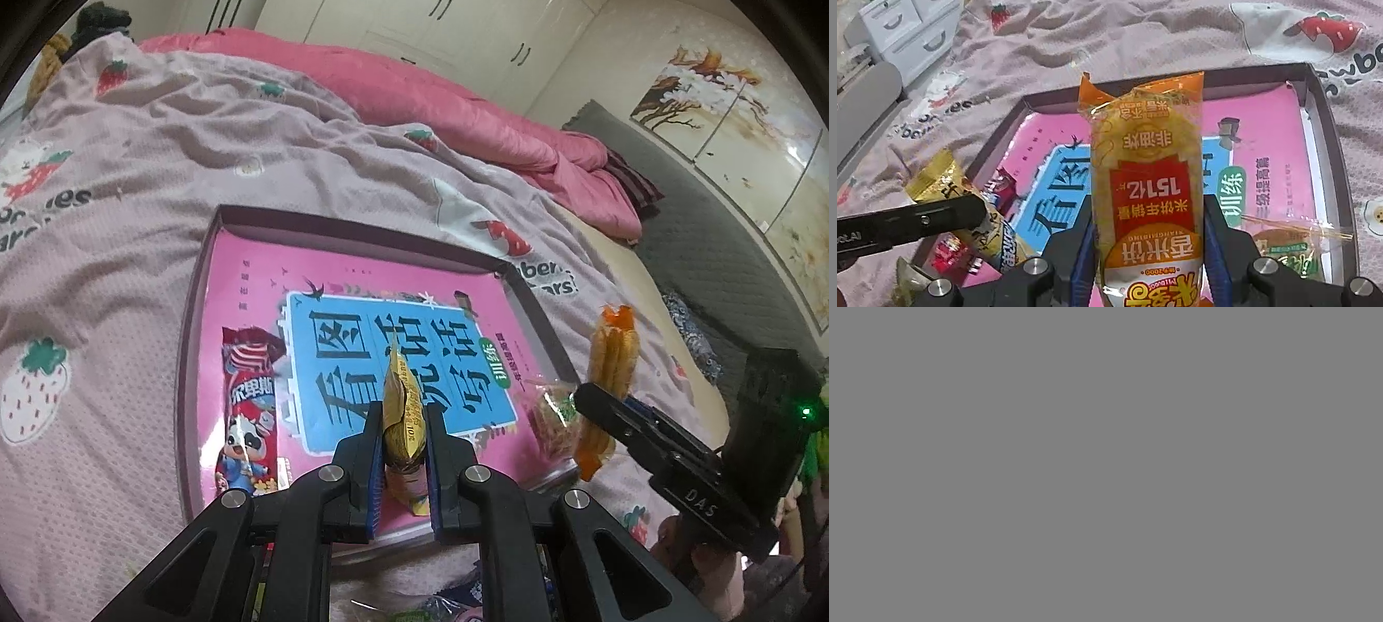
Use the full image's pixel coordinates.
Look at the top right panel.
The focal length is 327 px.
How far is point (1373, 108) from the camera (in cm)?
21.1
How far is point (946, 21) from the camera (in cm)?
129.9
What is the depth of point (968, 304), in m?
0.064
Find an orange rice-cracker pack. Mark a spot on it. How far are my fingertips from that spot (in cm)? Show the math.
Where the fingertips would meet: pixel (1154, 209), depth ~ 12.9 cm
Orange rice-cracker pack: pixel (1148, 194), depth ~ 9.8 cm
Ahead = object depth - fingertip depth = 9.8 - 12.9 = -3.1 cm
Right of the fingertips ~ -0.2 cm
Down from the fingertips ~ -1.4 cm
Straight-line distance = sqrt(ahead**2 + right**2 + down**2) = sqrt((-3.1)**2 + (-0.2)**2 + (-1.4)**2) = 3.4 cm
